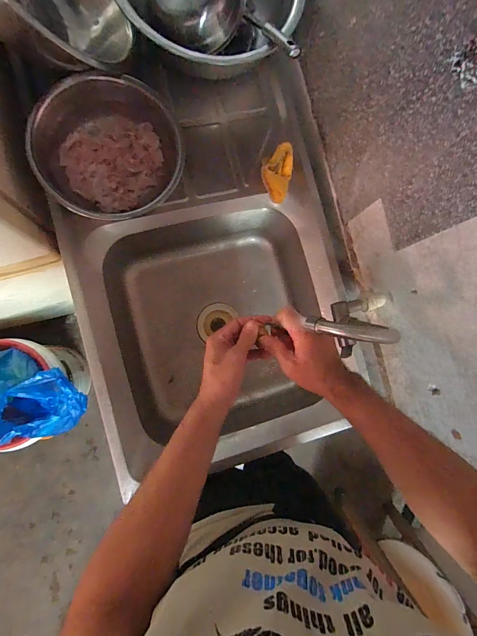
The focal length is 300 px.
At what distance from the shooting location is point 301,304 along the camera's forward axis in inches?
29.30

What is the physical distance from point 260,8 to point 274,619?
43.03 inches

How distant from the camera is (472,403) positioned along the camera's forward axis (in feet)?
1.426

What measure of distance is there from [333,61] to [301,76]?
0.109 m

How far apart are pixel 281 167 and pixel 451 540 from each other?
23.89 inches

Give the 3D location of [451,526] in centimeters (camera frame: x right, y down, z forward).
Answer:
(21.8, 21.3, 30.8)

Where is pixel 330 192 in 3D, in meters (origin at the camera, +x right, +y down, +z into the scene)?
(0.199, -0.270, 0.650)

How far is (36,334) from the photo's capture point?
1.268m

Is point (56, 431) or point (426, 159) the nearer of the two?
point (426, 159)

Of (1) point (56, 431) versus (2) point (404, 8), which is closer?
(2) point (404, 8)

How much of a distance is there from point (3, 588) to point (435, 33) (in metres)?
2.112

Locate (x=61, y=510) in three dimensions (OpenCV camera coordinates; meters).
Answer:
(-0.759, 0.829, 1.299)

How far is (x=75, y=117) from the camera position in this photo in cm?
52.1

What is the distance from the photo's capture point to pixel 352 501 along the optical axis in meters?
1.393

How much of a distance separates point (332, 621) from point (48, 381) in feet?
2.634

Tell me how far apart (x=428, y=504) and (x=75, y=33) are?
36.62 inches

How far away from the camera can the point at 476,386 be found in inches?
16.54

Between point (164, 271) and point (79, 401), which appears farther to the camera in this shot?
point (79, 401)

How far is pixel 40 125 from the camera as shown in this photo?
0.497m

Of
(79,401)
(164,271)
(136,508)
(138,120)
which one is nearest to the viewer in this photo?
(136,508)

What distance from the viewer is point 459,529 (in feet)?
0.992

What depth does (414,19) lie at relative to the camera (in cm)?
37.8

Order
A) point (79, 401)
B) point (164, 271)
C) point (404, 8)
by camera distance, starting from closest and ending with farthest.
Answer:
point (404, 8), point (164, 271), point (79, 401)
